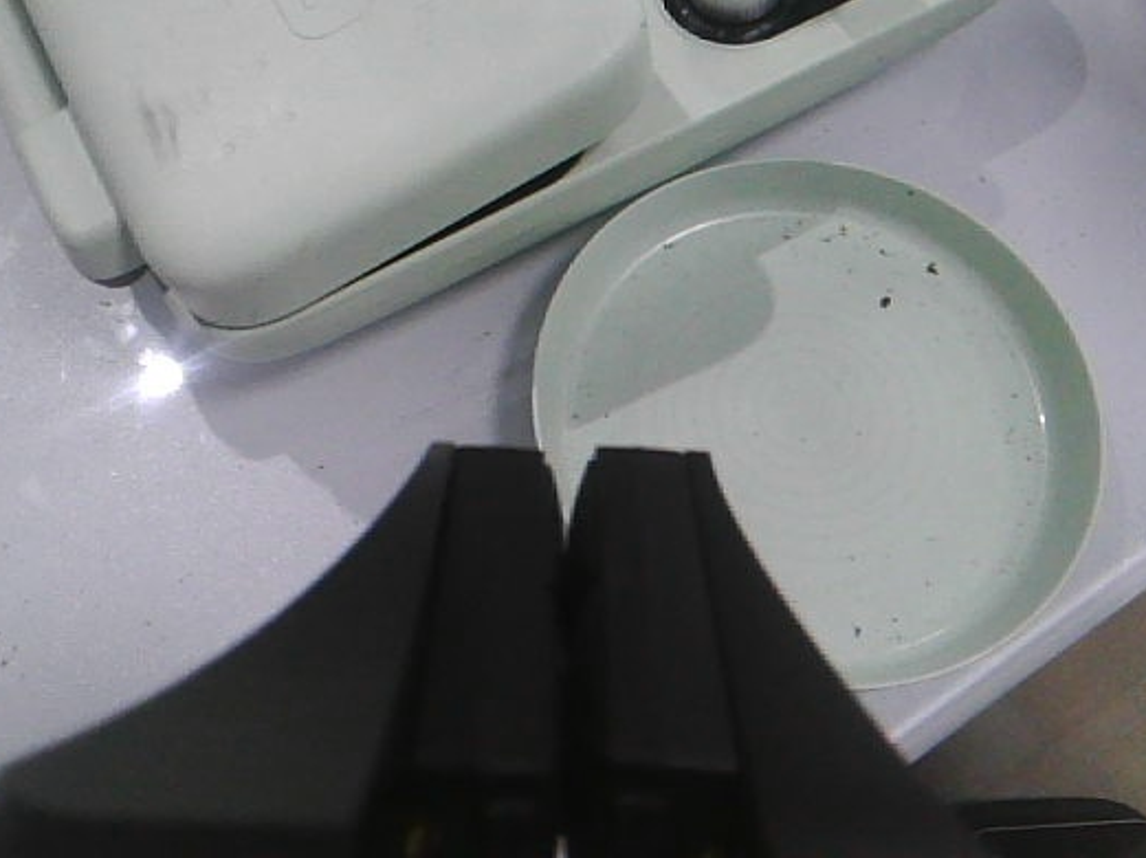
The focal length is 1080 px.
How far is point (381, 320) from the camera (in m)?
0.392
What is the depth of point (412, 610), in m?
0.083
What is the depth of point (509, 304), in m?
0.395
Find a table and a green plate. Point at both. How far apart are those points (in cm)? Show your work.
Table: pixel (18, 460), depth ≈ 36.7 cm
Green plate: pixel (1010, 529), depth ≈ 35.0 cm
Difference across the image ≈ 32.9 cm
Depth difference = 36.7 − 35.0 = 1.7 cm
Distance = √(difference across the image² + depth difference²) = √(32.9² + 1.7²) = 32.9 cm
